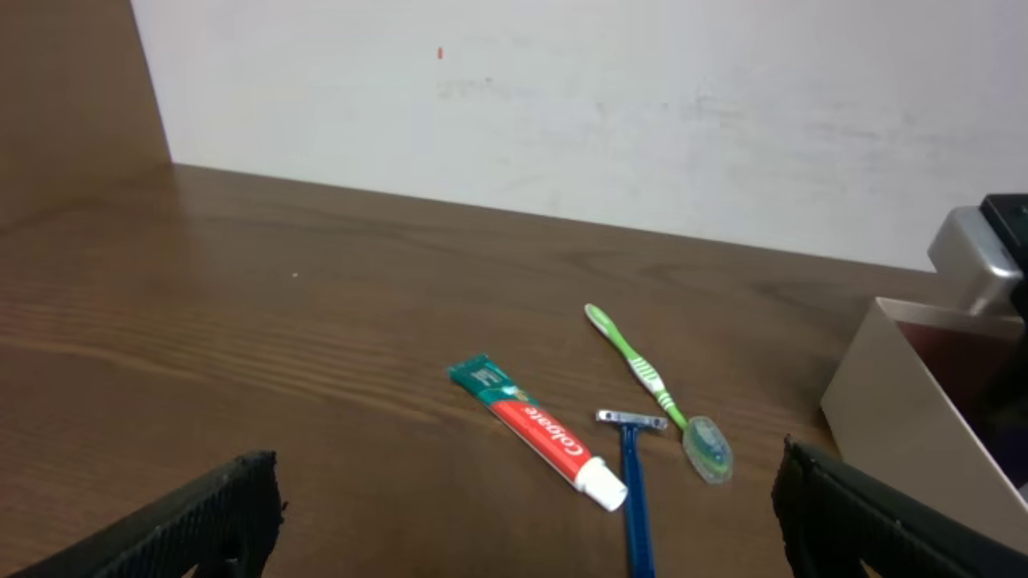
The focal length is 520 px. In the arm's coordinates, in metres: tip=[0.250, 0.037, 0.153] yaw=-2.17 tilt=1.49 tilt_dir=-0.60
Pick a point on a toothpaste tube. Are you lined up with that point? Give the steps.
Toothpaste tube: pixel (476, 374)
Going straight down, the gripper lands: below the picture
Gap right in the picture ~ -0.012 m
Gap up in the picture ~ 0.209 m
Picture right, in the arm's axes = (cos(yaw), sin(yaw)) = (cos(-2.17), sin(-2.17)) = (-0.564, -0.826)
Picture up, in the arm's axes = (-sin(yaw), cos(yaw)) = (0.826, -0.564)
Move = gap right * picture right + gap up * picture up = -0.012 * (-0.564, -0.826) + 0.209 * (0.826, -0.564) = (0.179, -0.108) m
Goal = tip + move = (0.250, 0.037) + (0.179, -0.108) = (0.429, -0.071) m
Length of the move = sqrt(0.179**2 + (-0.108)**2) = 0.209 m
Lined up (within 0.02 m)? 0.209 >= 0.02, so no
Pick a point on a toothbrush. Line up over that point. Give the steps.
Toothbrush: pixel (709, 450)
Going straight down, the gripper lands: below the picture
Gap right in the picture ~ 0.132 m
Gap up in the picture ~ 0.153 m
Picture right, in the arm's axes = (cos(yaw), sin(yaw)) = (cos(-2.17), sin(-2.17)) = (-0.564, -0.826)
Picture up, in the arm's axes = (-sin(yaw), cos(yaw)) = (0.826, -0.564)
Move = gap right * picture right + gap up * picture up = 0.132 * (-0.564, -0.826) + 0.153 * (0.826, -0.564) = (0.052, -0.195) m
Goal = tip + move = (0.250, 0.037) + (0.052, -0.195) = (0.302, -0.158) m
Length of the move = sqrt(0.052**2 + (-0.195)**2) = 0.202 m
Already lined up (within 0.02 m)? 0.202 >= 0.02, so no
